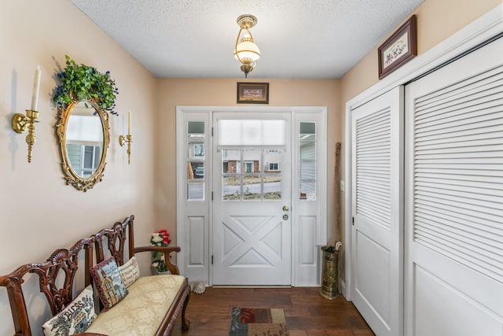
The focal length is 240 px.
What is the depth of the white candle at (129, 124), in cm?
213.7
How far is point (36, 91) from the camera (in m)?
1.155
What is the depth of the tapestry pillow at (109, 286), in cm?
168.5
